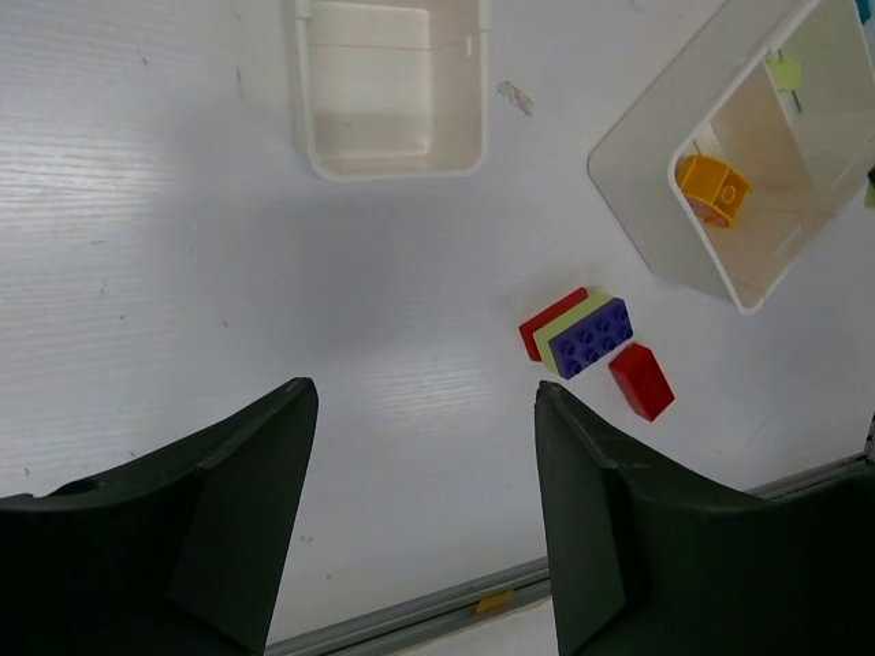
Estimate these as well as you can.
Left or right: which direction should I push the red lego near (636,369) to widen its gap from the photo's centre line?
=> right
If the wrist camera were remounted upside down, on which side of the red lego near (636,369) would the gripper show up in its photos, right or left?
=> right
